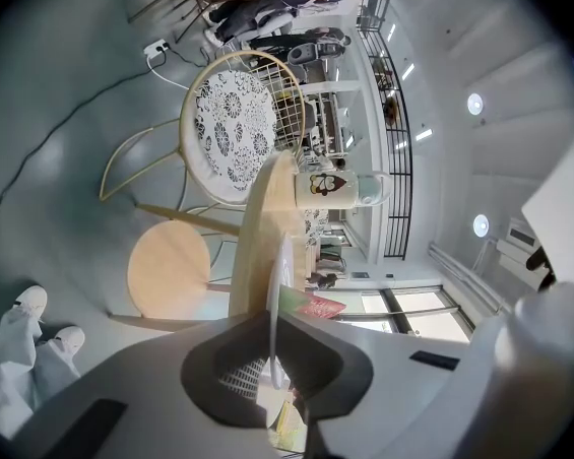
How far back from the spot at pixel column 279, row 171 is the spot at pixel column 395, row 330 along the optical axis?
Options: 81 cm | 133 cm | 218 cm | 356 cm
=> 218 cm
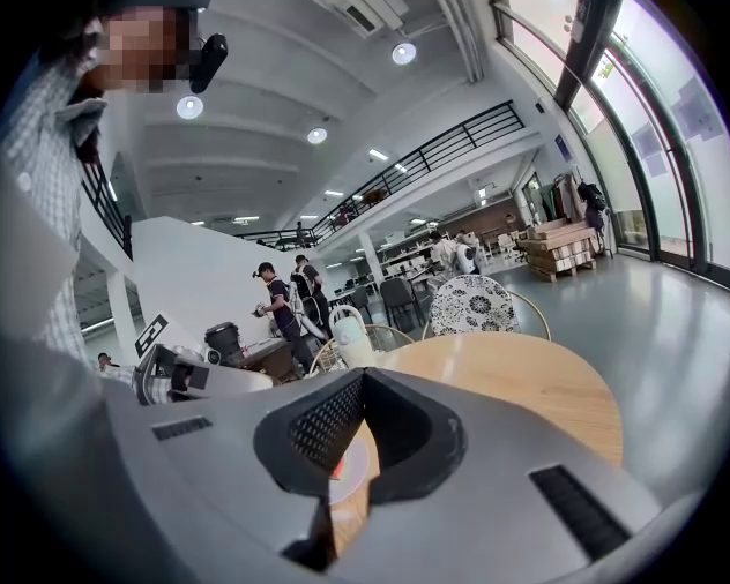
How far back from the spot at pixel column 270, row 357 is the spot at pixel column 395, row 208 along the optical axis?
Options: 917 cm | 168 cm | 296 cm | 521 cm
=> 296 cm
